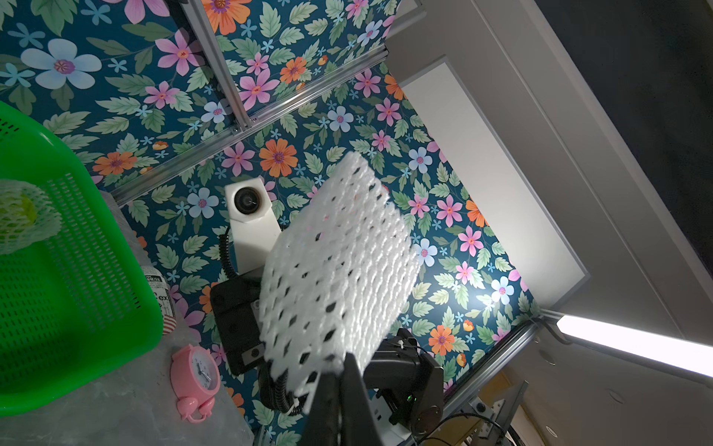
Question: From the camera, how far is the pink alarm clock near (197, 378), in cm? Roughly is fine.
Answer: About 52 cm from the camera.

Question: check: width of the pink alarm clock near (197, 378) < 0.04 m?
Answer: no

